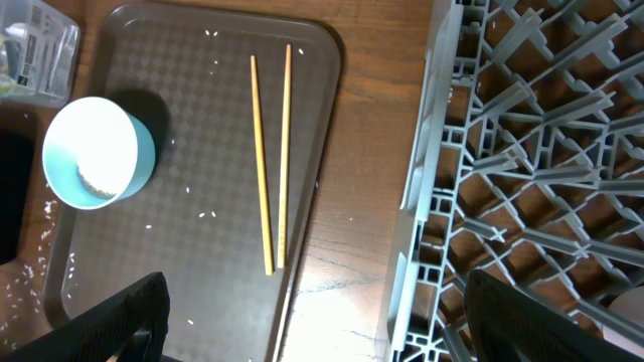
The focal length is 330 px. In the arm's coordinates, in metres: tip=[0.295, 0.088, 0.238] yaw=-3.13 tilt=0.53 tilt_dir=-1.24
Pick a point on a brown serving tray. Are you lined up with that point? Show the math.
Brown serving tray: pixel (171, 70)
Spot straight below the gripper: (363, 229)
Offset right in the picture ≈ -0.222 m
Offset up in the picture ≈ 0.181 m
Picture right, in the arm's axes = (cos(yaw), sin(yaw)) = (cos(-3.13), sin(-3.13)) = (-1.000, -0.012)
Picture up, in the arm's axes = (-sin(yaw), cos(yaw)) = (0.012, -1.000)
Move = offset right × picture right + offset up × picture up = -0.222 × (-1.000, -0.012) + 0.181 × (0.012, -1.000) = (0.224, -0.178) m
New position = tip + move = (0.295, 0.088) + (0.224, -0.178) = (0.519, -0.090) m
Length of the move = √(0.224² + (-0.178)²) = 0.286 m
Lined up (within 0.02 m)? 0.286 ≥ 0.02, so no
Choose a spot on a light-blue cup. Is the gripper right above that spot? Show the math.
Light-blue cup: pixel (97, 139)
Spot straight below the gripper: (363, 229)
Offset right in the picture ≈ -0.307 m
Offset up in the picture ≈ 0.100 m
Picture right, in the arm's axes = (cos(yaw), sin(yaw)) = (cos(-3.13), sin(-3.13)) = (-1.000, -0.012)
Picture up, in the arm's axes = (-sin(yaw), cos(yaw)) = (0.012, -1.000)
Move = offset right × picture right + offset up × picture up = -0.307 × (-1.000, -0.012) + 0.100 × (0.012, -1.000) = (0.308, -0.096) m
New position = tip + move = (0.295, 0.088) + (0.308, -0.096) = (0.603, -0.008) m
Length of the move = √(0.308² + (-0.096)²) = 0.323 m
Lined up (within 0.02 m)? 0.323 ≥ 0.02, so no
